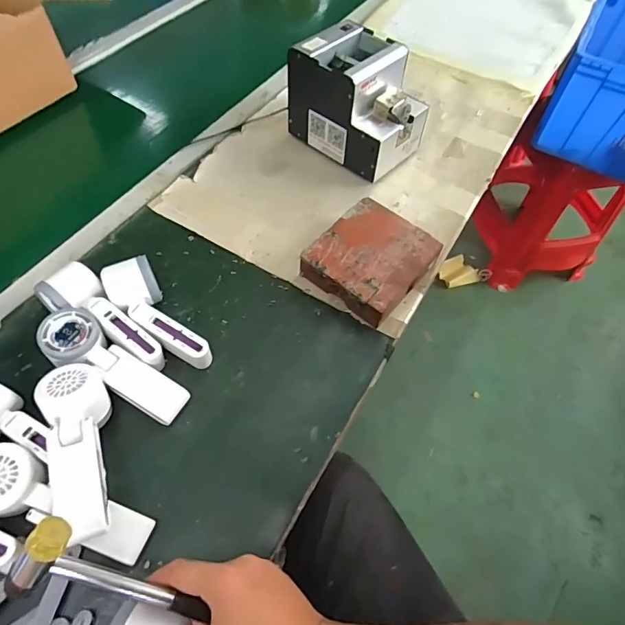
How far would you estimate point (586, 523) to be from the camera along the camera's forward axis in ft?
3.616

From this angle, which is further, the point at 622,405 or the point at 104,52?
the point at 622,405

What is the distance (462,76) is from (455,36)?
150 millimetres

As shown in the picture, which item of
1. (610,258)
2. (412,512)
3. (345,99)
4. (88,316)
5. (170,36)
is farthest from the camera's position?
(610,258)

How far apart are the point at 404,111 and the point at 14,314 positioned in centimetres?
58.5

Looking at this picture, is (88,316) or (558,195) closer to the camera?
(88,316)

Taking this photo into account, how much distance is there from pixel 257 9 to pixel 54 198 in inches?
38.63

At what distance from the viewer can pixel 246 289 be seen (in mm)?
576

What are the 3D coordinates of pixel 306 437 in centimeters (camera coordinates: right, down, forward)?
(-0.6, 13.3, 47.1)

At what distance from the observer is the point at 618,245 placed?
1591mm

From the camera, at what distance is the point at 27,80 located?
2.292 ft

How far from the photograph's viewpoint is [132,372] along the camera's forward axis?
1.566 ft

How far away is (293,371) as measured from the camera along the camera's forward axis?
0.513m

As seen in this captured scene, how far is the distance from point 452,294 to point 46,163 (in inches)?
46.70

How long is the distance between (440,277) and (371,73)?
0.977 m

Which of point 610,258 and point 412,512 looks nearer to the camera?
point 412,512

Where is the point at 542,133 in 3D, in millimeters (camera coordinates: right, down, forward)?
(547, -426, 1050)

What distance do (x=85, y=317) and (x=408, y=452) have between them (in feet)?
3.138

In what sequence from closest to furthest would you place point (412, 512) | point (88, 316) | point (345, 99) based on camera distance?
point (88, 316) → point (345, 99) → point (412, 512)

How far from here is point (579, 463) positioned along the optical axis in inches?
46.50

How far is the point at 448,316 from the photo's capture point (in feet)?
4.504

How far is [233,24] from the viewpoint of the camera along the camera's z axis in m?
1.386

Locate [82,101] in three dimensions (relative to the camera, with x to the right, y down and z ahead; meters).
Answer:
(-0.414, -0.378, 0.792)
